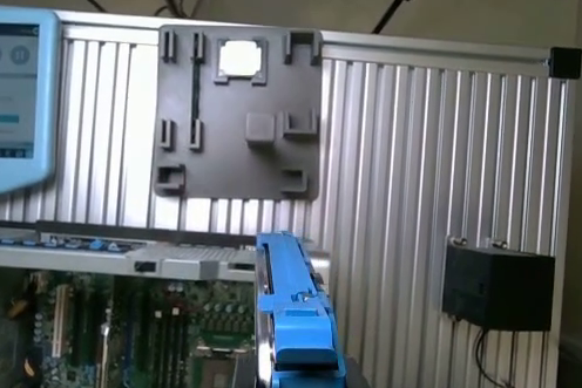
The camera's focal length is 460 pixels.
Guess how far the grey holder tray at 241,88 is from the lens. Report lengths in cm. 58.1 cm
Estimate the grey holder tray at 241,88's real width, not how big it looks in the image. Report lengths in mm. 203 mm
